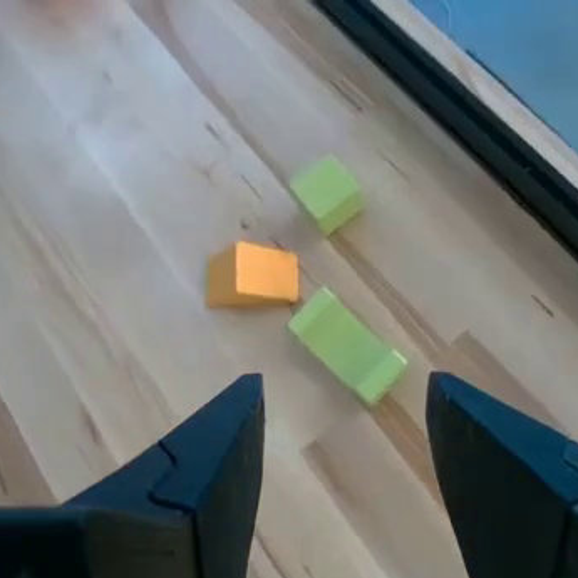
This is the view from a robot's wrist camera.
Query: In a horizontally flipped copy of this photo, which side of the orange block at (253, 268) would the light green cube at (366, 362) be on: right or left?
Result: left
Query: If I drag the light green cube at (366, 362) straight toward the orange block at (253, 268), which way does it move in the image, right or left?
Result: left
